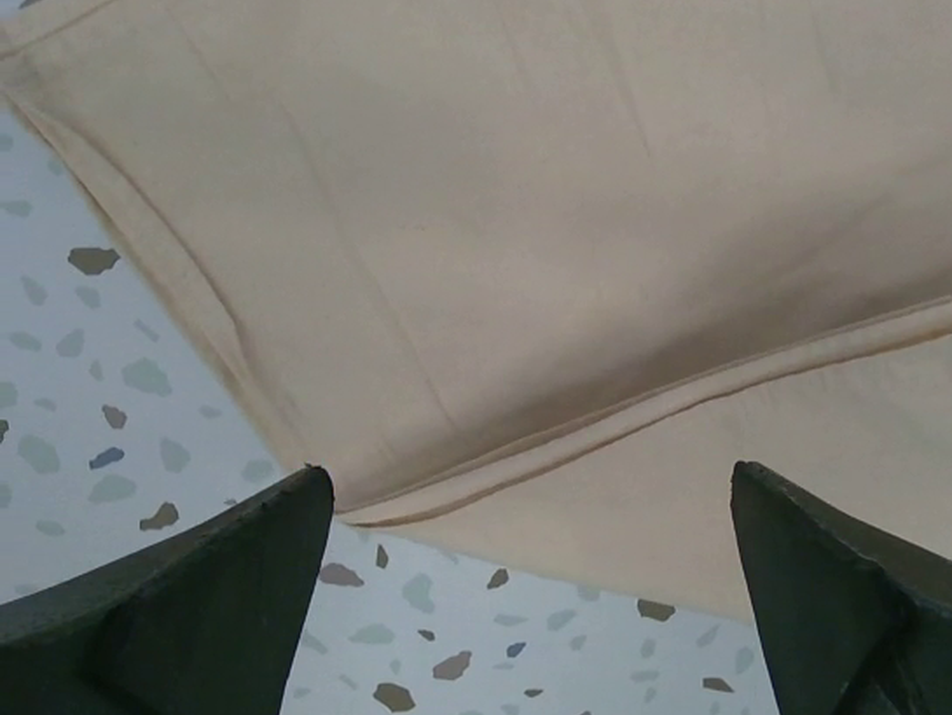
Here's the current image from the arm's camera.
* **fingertip plane to the beige cloth located at <463, 194>:** 14.1 cm
* **the beige cloth located at <463, 194> L/R:** Left
